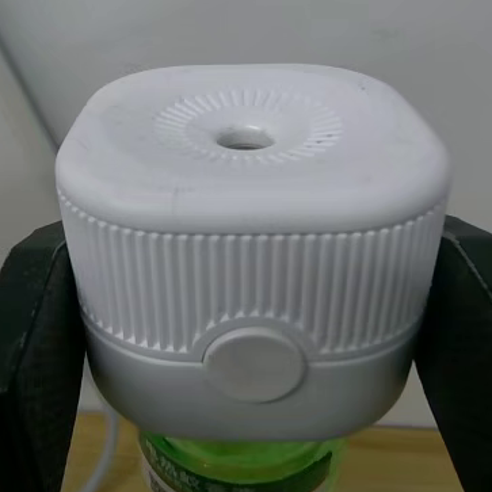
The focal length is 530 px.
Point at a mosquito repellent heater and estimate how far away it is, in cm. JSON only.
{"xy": [251, 239], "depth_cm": 6.2}
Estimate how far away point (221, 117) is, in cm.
8.8
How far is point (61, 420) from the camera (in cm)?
7.1
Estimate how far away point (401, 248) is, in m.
0.065
